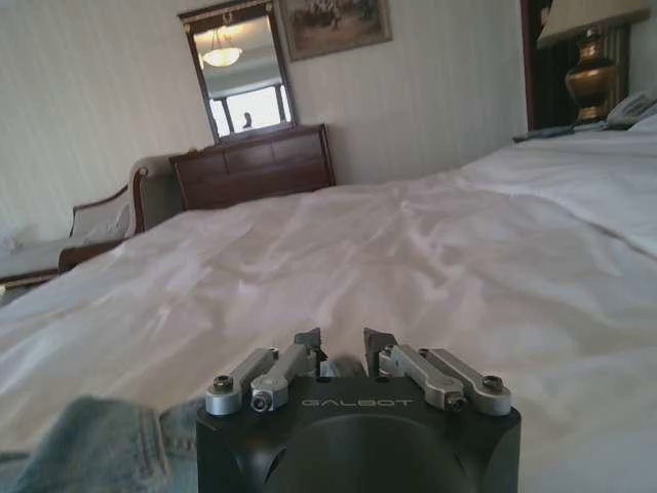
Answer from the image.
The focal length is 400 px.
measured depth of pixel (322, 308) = 19.0 inches
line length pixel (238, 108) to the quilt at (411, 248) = 116.0 inches
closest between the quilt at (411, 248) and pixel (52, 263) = the quilt at (411, 248)
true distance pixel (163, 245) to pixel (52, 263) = 94.4 inches
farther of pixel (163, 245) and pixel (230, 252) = pixel (163, 245)
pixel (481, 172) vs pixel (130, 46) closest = pixel (481, 172)
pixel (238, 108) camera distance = 128.0 inches
